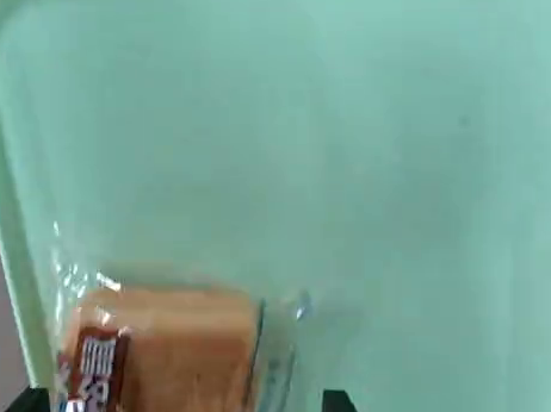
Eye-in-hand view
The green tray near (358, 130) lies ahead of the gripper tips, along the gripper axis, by 6 cm.
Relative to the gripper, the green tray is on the right.
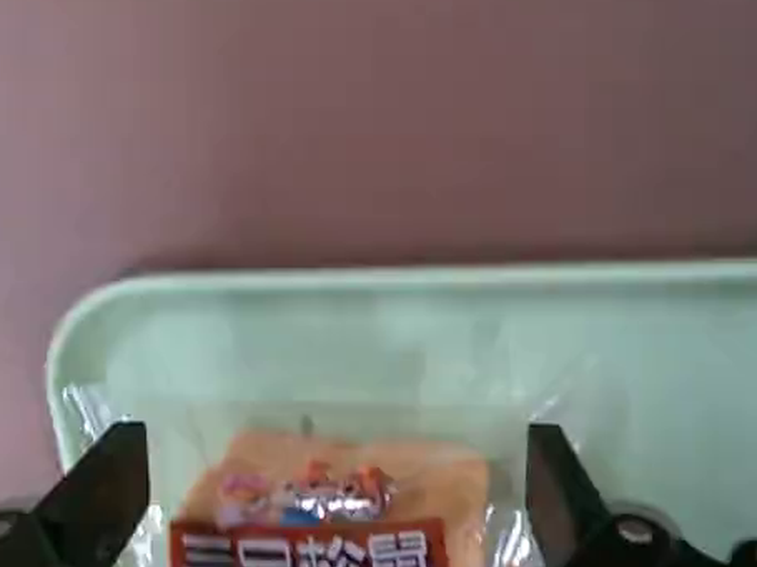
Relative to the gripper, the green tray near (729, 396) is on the right.
